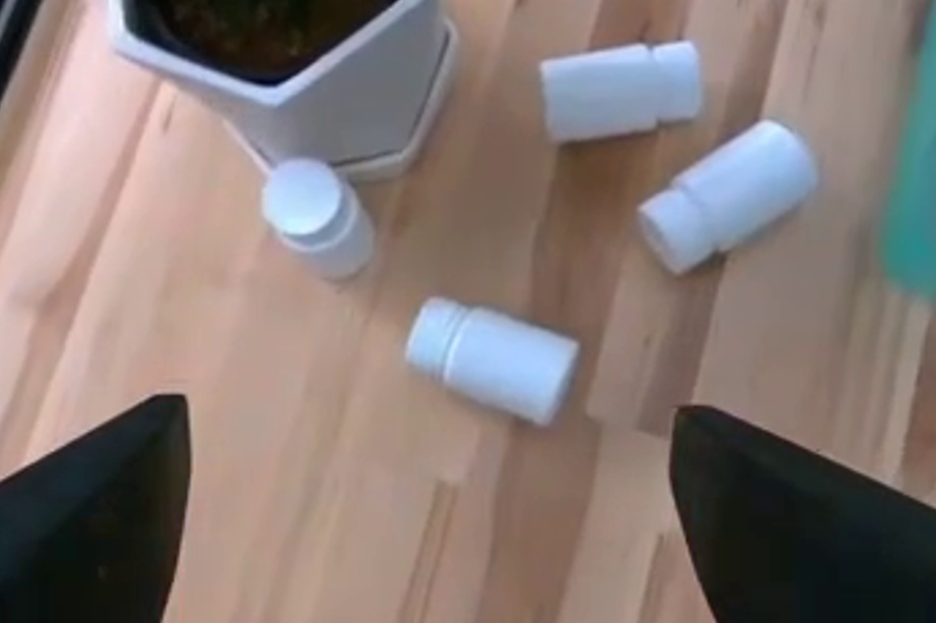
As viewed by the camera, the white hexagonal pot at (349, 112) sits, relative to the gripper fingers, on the left.
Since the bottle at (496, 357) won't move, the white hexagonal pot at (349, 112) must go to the right in the image to meet it.
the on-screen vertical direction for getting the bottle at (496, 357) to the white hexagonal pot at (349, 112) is up
